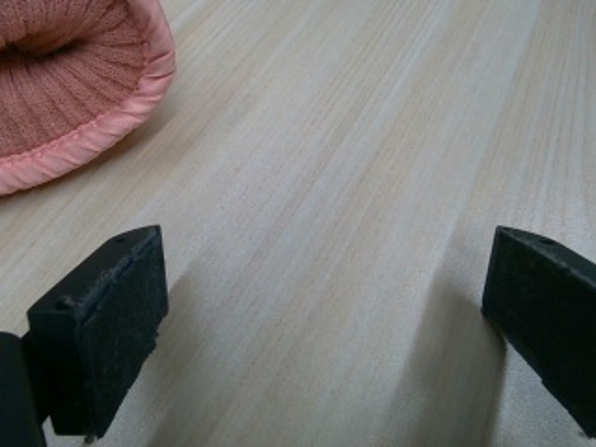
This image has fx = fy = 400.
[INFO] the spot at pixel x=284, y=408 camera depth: 3.6 inches
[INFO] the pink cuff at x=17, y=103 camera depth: 4.1 inches
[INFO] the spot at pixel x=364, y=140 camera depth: 5.1 inches
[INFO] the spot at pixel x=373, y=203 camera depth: 4.7 inches
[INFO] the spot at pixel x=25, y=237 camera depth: 4.3 inches
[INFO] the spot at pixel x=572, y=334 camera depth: 2.7 inches
